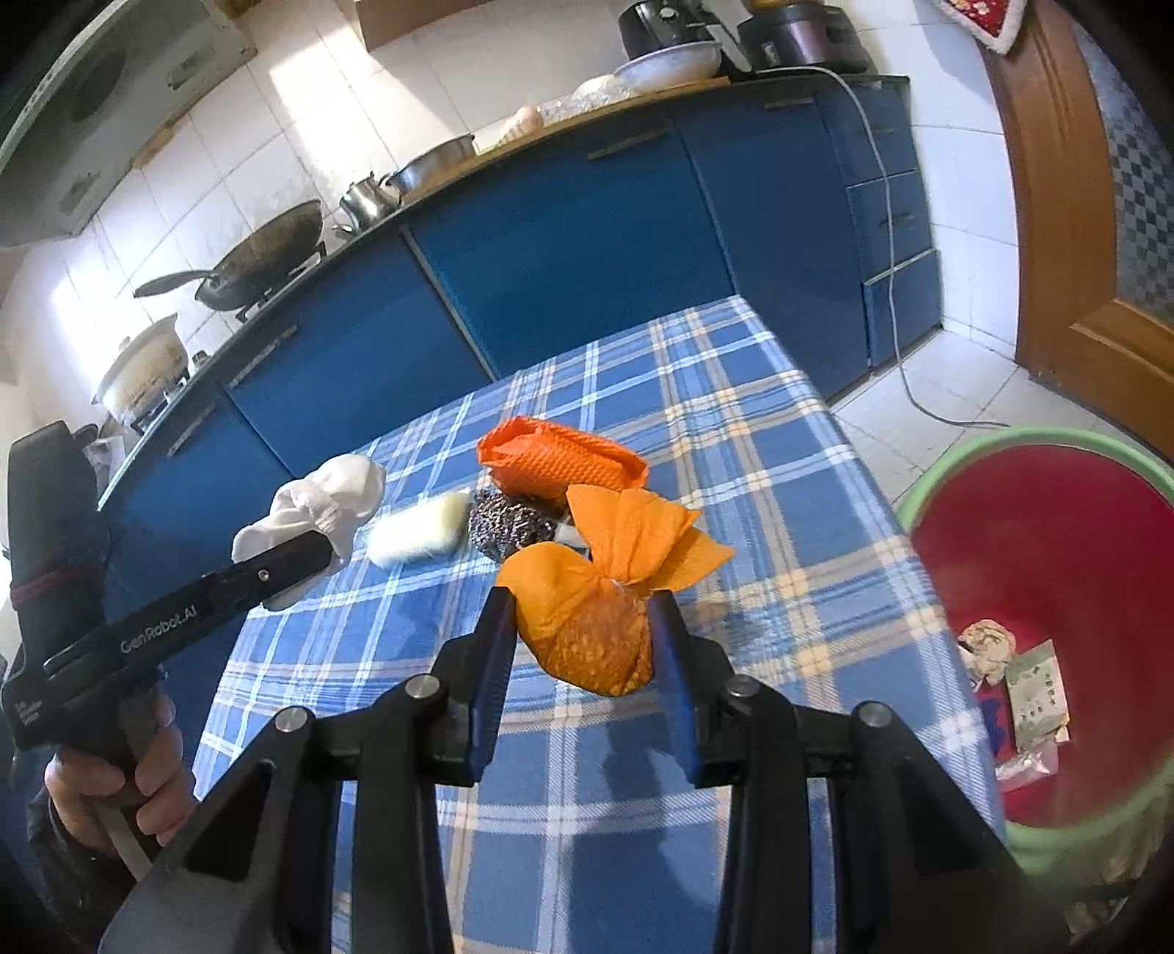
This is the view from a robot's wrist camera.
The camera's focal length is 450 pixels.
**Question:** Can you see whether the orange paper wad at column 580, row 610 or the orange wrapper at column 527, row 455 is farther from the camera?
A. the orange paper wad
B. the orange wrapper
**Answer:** B

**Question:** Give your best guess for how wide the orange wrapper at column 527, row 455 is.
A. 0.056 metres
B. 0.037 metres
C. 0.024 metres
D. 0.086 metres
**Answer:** B

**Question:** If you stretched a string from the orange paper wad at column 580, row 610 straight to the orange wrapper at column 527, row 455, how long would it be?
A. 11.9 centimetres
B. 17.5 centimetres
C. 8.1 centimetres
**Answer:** A

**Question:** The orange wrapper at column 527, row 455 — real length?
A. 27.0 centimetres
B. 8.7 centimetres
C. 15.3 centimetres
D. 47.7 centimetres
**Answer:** B

